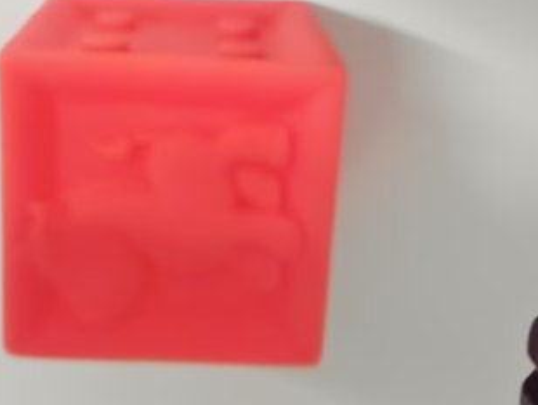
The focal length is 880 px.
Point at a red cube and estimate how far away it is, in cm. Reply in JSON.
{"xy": [172, 126], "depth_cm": 13.9}
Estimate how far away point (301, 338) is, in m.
0.148
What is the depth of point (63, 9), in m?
0.168
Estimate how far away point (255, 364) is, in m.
0.149
